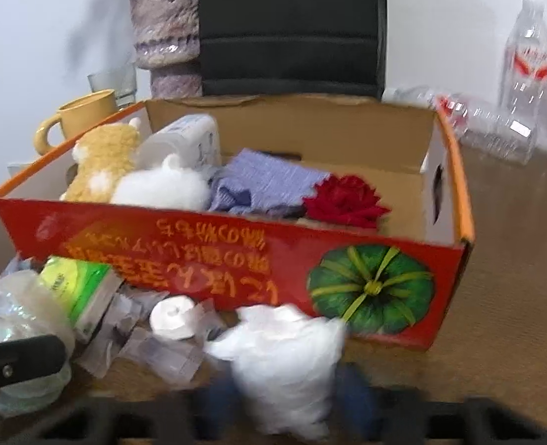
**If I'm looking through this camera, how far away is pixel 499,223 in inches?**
Its depth is about 11.0 inches.

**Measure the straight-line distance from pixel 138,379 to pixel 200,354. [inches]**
Close to 1.5 inches.

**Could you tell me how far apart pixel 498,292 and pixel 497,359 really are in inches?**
~2.3 inches

